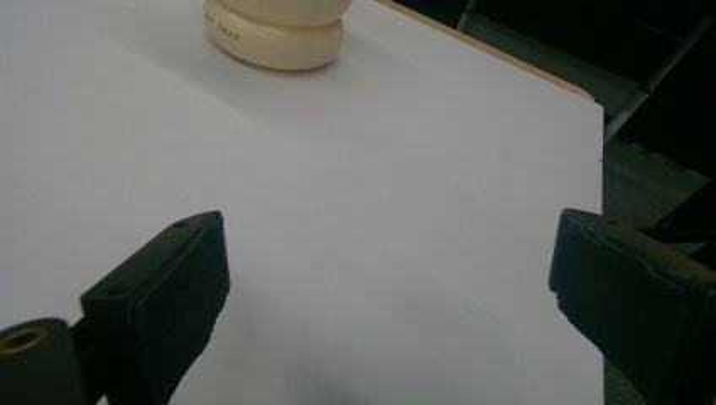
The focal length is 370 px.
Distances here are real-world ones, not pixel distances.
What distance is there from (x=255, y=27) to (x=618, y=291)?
0.793ft

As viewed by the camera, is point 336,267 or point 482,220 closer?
point 336,267

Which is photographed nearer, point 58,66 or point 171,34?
point 58,66

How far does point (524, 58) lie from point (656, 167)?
3.329 ft

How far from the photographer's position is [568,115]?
1.149 ft

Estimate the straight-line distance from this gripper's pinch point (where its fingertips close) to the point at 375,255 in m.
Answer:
0.062

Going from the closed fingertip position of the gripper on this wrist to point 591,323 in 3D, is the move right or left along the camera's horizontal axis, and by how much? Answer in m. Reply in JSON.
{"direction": "right", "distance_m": 0.043}

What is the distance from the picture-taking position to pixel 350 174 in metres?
0.208

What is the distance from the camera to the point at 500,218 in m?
0.217

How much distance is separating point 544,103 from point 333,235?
287 millimetres

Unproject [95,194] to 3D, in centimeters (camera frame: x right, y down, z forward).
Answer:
(-11.1, -0.4, 15.5)

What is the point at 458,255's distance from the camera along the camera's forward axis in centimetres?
18.7

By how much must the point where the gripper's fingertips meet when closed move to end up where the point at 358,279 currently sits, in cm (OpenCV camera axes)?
(-0.8, 2.5, 4.9)

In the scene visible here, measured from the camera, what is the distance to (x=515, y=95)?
1.152 feet

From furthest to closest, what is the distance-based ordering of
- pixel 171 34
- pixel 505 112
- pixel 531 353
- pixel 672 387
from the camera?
pixel 505 112 → pixel 171 34 → pixel 531 353 → pixel 672 387

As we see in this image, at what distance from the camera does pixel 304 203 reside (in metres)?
0.184

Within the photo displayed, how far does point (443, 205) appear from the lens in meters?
0.211

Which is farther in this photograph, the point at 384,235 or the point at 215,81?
the point at 215,81

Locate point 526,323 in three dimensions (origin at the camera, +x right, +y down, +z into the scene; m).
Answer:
(0.079, 0.056, 0.169)

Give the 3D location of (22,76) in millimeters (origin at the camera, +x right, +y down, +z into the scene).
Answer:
(-177, -67, 193)

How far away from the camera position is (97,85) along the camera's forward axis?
203mm

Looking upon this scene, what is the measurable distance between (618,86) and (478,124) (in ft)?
5.366

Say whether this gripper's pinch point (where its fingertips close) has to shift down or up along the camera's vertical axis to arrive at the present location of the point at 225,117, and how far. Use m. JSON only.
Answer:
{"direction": "up", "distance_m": 0.059}

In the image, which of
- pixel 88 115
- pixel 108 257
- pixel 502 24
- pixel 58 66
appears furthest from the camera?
pixel 502 24

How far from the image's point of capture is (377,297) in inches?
6.19

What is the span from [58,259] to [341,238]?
11.0 cm

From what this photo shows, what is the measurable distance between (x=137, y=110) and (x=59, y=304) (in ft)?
0.378
